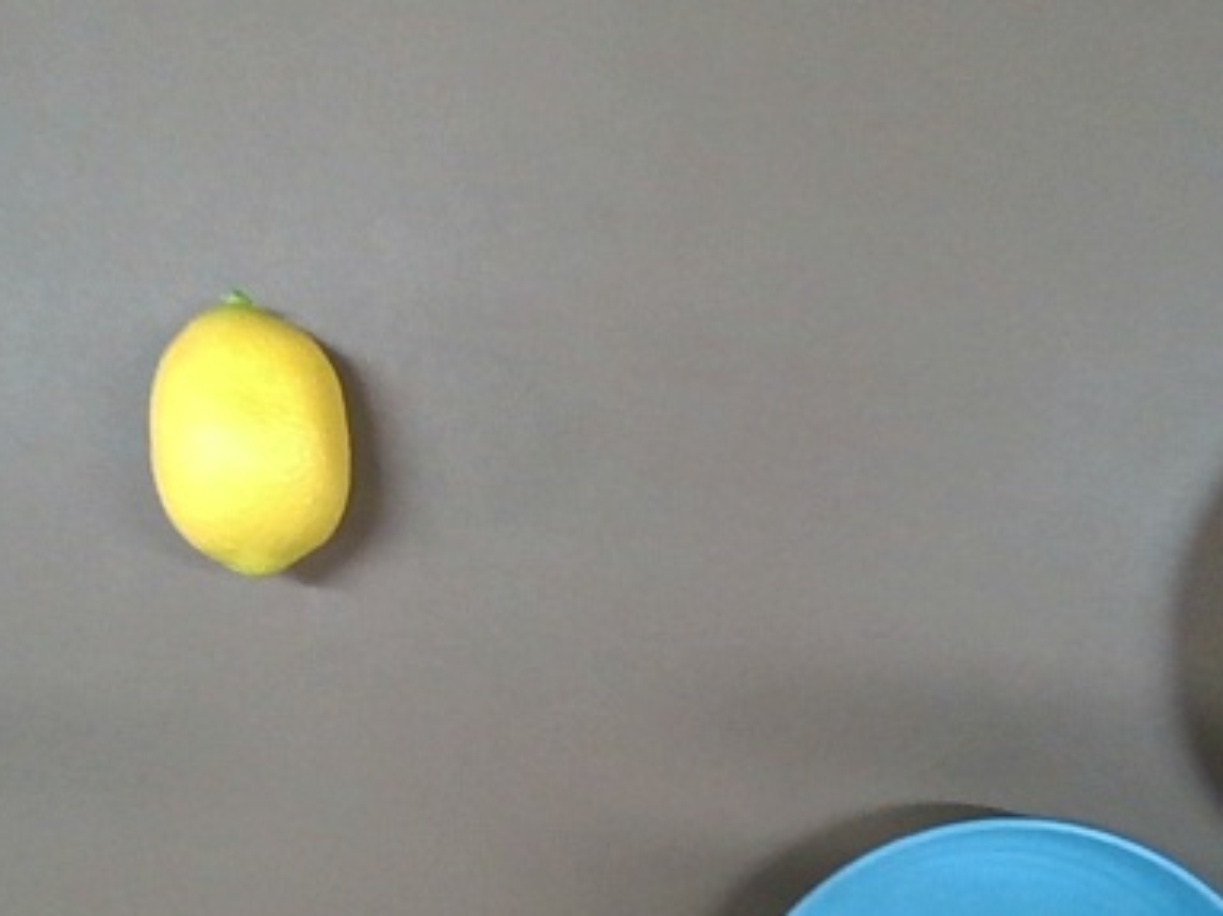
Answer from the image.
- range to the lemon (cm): 37.4
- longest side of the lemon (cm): 8.6
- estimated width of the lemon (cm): 5.9
